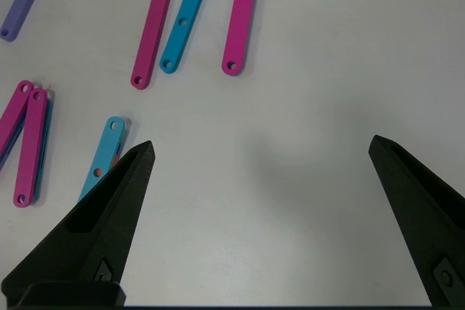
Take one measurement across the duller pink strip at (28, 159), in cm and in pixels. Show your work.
Physical size: about 12.8 cm
Edges: (22, 207), (39, 88)
Apparent size = sqrt((39 - 22)^2 + (207 - 88)^2) = 120 px
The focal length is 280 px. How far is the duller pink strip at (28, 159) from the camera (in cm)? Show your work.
Depth = focal length * physical size / apparent size = 280 * 12.8 / 120 = 29.9 cm
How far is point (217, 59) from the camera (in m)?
0.293
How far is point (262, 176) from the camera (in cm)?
26.5
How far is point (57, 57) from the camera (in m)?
0.324
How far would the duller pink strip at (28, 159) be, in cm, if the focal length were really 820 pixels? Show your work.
Depth = focal length * physical size / apparent size = 820 * 12.8 / 120 = 87.5 cm
